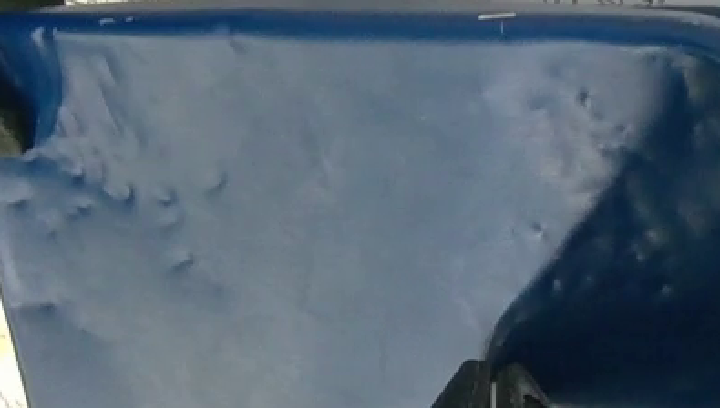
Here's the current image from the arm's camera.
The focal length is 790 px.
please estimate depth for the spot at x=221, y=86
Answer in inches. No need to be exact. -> 6 inches
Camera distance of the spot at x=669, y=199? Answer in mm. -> 120 millimetres
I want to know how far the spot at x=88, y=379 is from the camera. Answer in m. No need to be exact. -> 0.21 metres
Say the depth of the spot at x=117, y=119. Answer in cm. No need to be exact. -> 18 centimetres
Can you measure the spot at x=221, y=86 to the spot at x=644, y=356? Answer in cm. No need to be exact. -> 9 centimetres
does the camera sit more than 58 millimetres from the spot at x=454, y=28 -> yes
